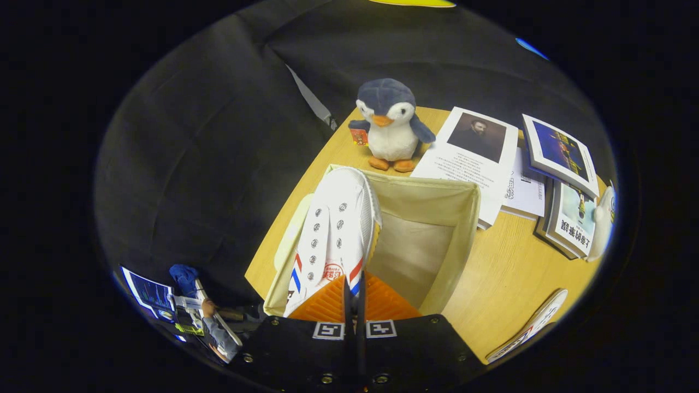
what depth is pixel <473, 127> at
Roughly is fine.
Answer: Along the camera's viewing axis, pixel <473, 127> is 29cm out.
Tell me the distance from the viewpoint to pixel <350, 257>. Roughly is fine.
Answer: The distance from the camera to pixel <350, 257> comes out to 13cm.
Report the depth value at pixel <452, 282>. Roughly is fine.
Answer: The distance from the camera to pixel <452, 282> comes out to 14cm.
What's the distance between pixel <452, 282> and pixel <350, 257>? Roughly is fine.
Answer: Pixel <452, 282> and pixel <350, 257> sit about 11cm from each other.
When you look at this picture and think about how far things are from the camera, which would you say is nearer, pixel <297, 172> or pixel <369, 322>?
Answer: In the comparison between pixel <297, 172> and pixel <369, 322>, the closer to the camera is pixel <369, 322>.
